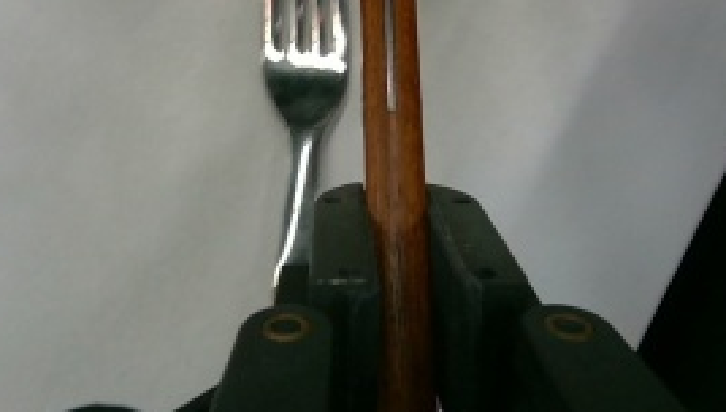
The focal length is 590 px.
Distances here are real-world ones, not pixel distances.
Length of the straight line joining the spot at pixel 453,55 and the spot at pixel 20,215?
0.126 metres

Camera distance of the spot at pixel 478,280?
0.070 metres

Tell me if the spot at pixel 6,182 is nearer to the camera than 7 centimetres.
no

